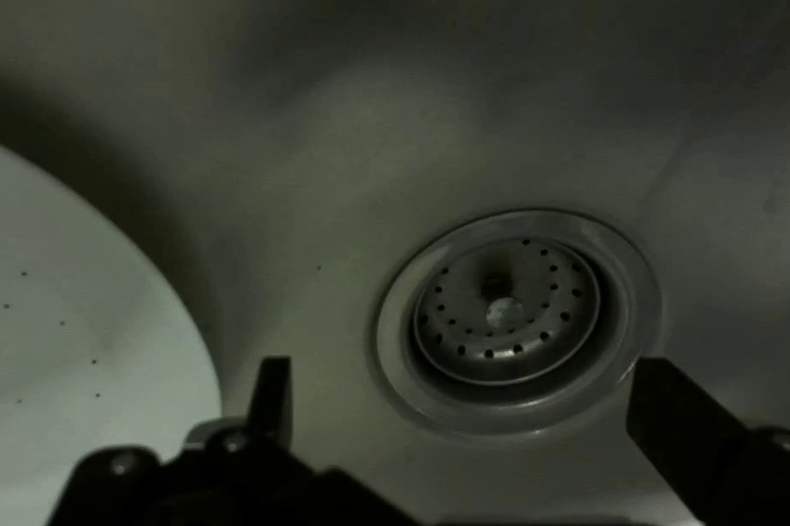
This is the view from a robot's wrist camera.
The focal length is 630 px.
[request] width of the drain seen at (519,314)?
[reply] 11.0 centimeters
